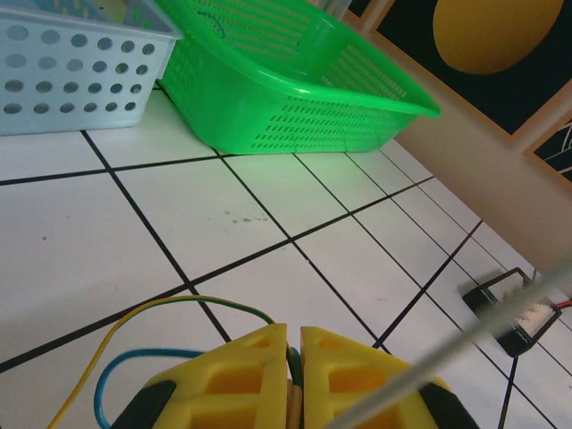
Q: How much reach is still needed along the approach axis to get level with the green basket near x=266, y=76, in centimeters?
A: Around 18.1 cm forward.
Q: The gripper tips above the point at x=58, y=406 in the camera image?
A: Yep.
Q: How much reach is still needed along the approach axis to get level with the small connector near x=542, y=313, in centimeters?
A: Around 22.8 cm forward.
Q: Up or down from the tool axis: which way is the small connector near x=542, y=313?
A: The gripper should go down.
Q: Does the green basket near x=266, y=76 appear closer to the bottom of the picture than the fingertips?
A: Nope.
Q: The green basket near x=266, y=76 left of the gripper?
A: yep
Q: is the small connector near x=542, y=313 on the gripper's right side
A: yep
